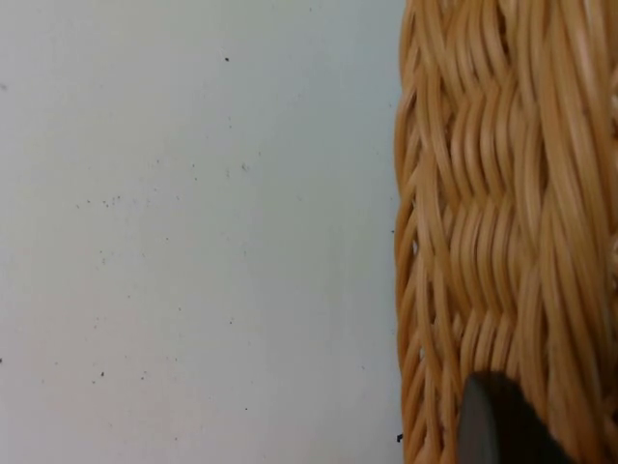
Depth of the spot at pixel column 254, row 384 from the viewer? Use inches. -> about 9.8 inches
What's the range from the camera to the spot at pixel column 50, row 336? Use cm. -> about 20.5 centimeters
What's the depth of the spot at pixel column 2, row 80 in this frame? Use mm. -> about 200 millimeters
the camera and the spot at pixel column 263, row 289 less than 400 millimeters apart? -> yep
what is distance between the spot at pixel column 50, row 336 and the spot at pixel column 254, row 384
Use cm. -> about 8.3 centimeters
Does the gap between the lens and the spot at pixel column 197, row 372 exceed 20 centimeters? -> yep
